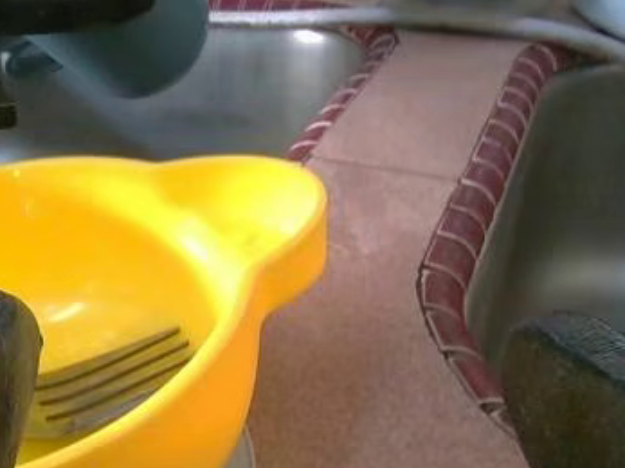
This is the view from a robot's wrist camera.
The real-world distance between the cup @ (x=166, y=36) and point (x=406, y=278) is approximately 16 cm.
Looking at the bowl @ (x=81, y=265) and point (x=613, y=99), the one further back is point (x=613, y=99).
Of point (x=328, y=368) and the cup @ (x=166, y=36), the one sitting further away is the cup @ (x=166, y=36).
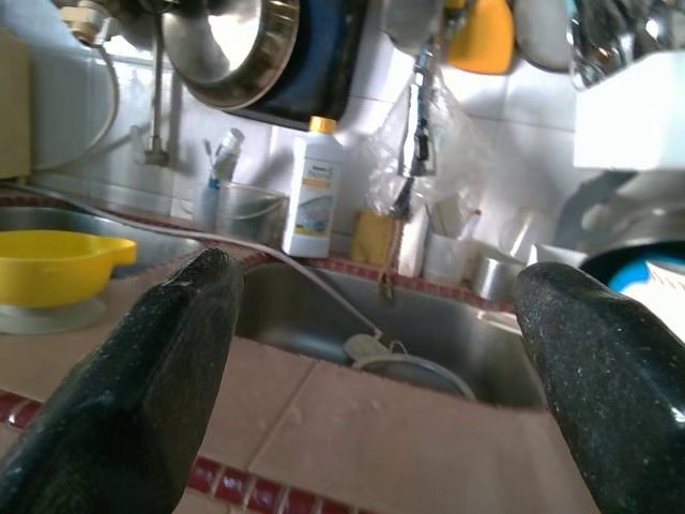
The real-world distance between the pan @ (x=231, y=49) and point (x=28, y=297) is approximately 50 cm.
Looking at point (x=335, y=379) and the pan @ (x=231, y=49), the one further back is the pan @ (x=231, y=49).
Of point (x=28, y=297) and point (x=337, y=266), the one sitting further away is point (x=337, y=266).
